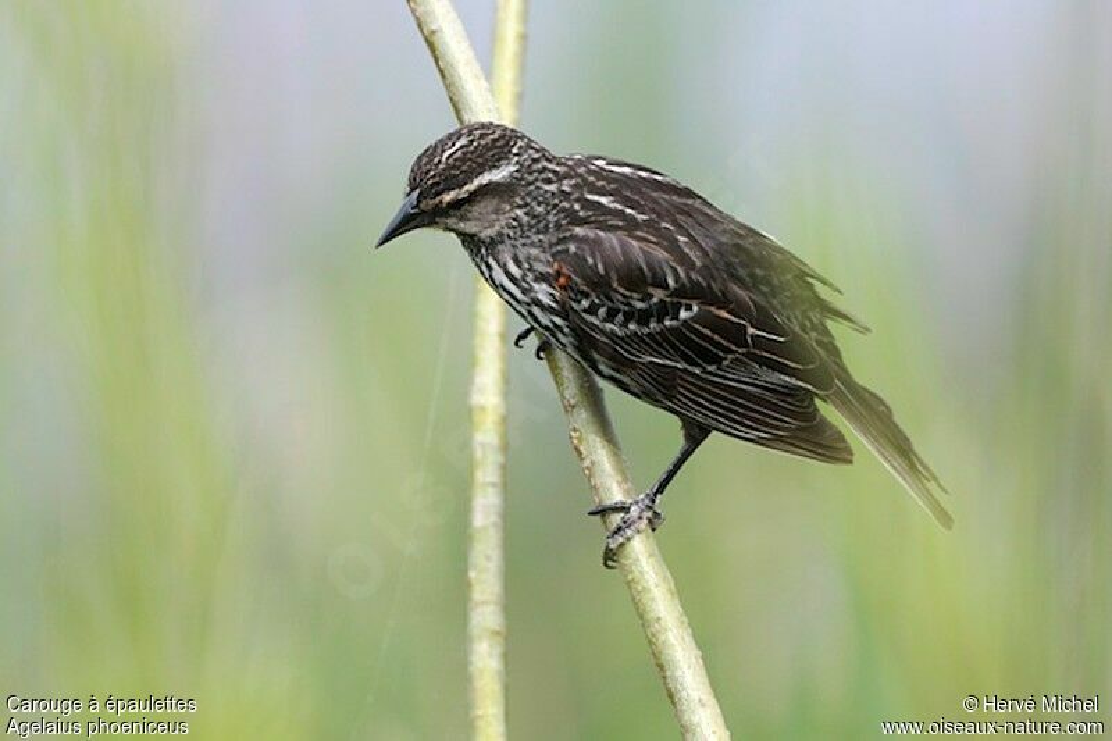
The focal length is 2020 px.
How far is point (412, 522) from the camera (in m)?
0.386
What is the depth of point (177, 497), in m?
0.324
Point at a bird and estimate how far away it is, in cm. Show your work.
Position in the image: (659, 302)
Endpoints: (426, 148), (951, 519)
Apparent span = √((951 − 426)² + (519 − 148)²) = 643 px
Physical span ≈ 17.0 cm
Distance from the camera = focal length × physical span / apparent span = 2020 × 17.0 / 643 = 53.4 cm
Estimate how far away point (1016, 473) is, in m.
0.278
